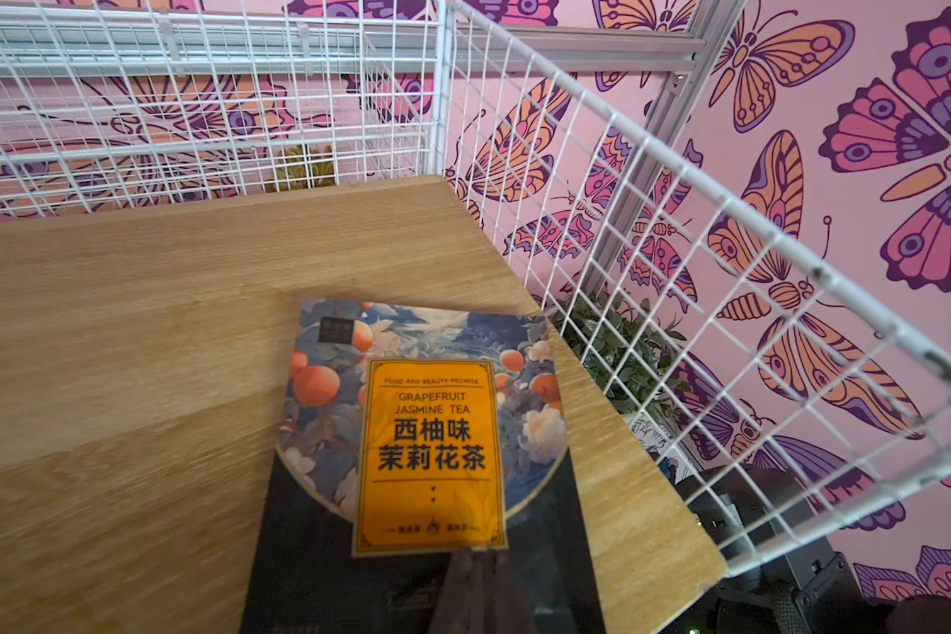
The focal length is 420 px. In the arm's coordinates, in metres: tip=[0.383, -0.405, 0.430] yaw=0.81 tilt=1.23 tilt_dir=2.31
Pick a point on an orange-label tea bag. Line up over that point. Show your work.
Orange-label tea bag: at (429, 452)
Where the gripper would land: (481, 577)
Offset right in the picture ~ -0.016 m
Offset up in the picture ~ 0.024 m
Picture right, in the arm's axes = (cos(yaw), sin(yaw)) = (cos(0.81), sin(0.81)) = (0.689, 0.724)
Picture up, in the arm's axes = (-sin(yaw), cos(yaw)) = (-0.724, 0.689)
Move = offset right * picture right + offset up * picture up = -0.016 * (0.689, 0.724) + 0.024 * (-0.724, 0.689) = (-0.028, 0.005) m
New position = tip + move = (0.383, -0.405) + (-0.028, 0.005) = (0.355, -0.400) m
Length of the move = sqrt((-0.028)**2 + 0.005**2) = 0.028 m
Lined up before the move (within 0.02 m)? 0.028 >= 0.02, so no
